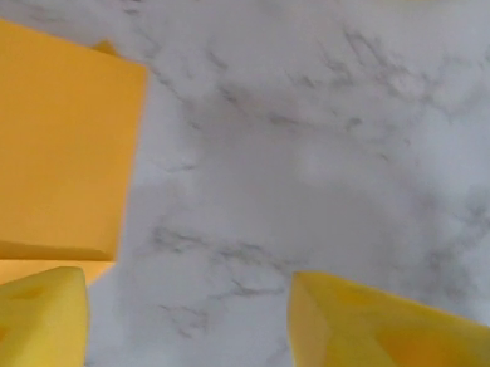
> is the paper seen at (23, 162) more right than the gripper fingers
No
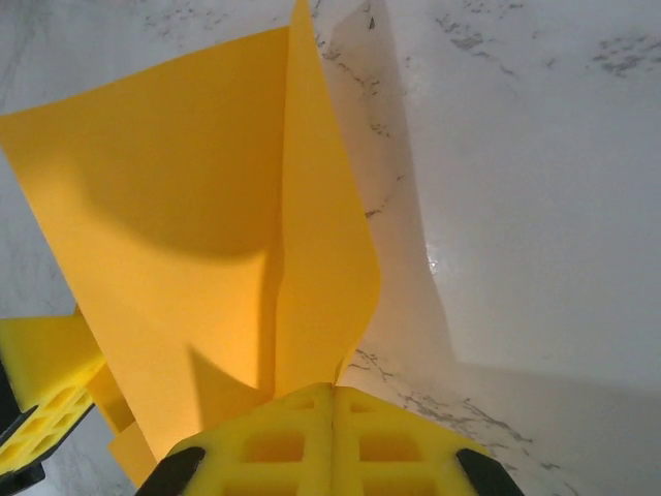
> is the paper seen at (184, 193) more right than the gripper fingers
No
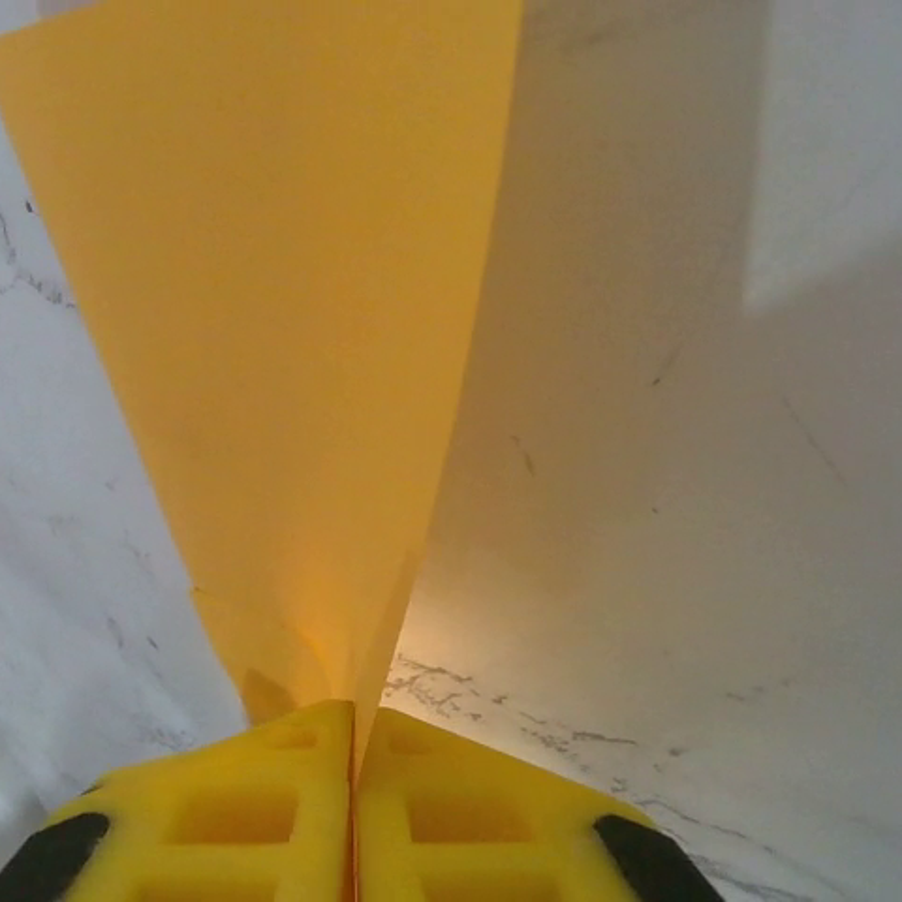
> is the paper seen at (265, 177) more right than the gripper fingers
No
